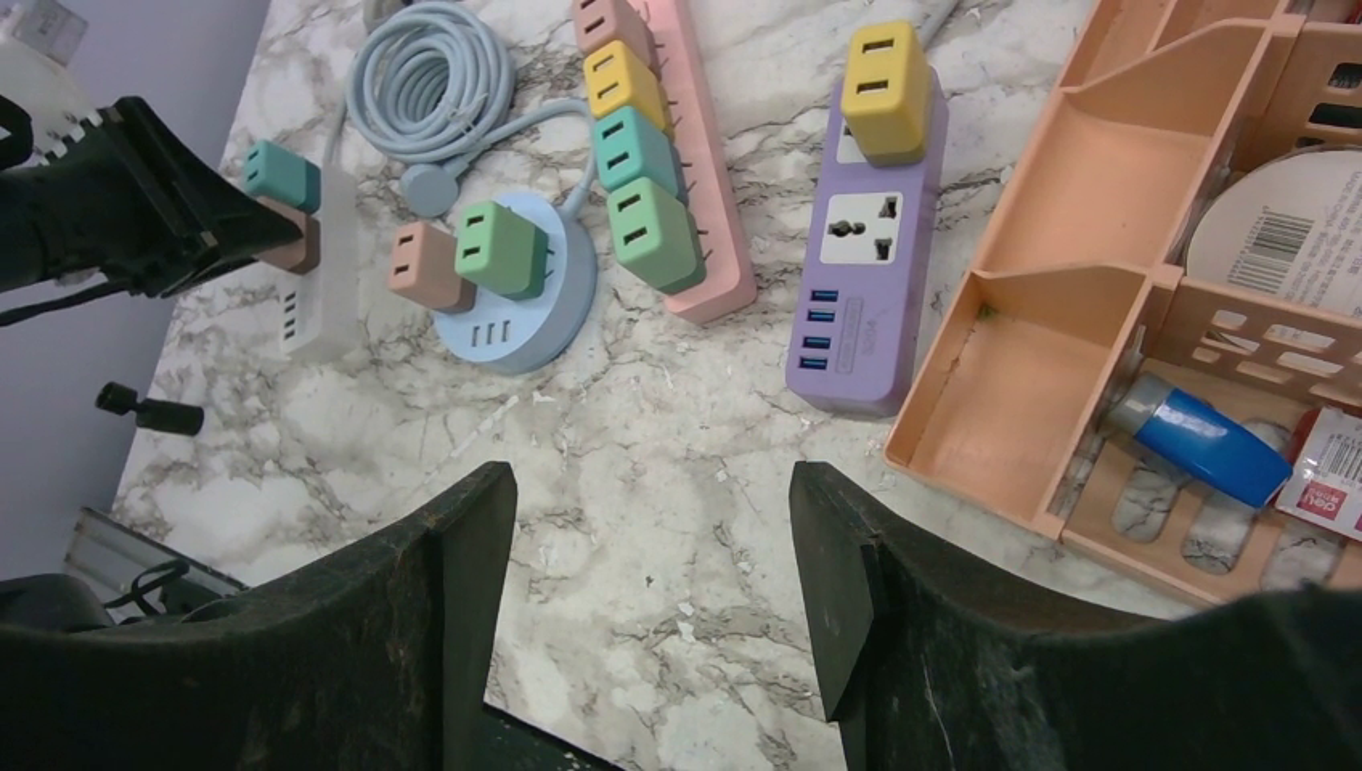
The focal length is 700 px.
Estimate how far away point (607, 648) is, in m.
0.361
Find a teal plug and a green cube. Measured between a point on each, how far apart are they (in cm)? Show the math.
Teal plug: pixel (281, 175), depth ≈ 50.2 cm
Green cube: pixel (503, 244), depth ≈ 36.9 cm
Offset in the image plane ≈ 21.2 cm
Depth offset = 50.2 − 36.9 = 13.3 cm
Distance = √(offset in the image plane² + depth offset²) = √(21.2² + 13.3²) = 25.0 cm
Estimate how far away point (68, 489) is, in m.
0.656
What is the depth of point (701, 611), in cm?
34.1
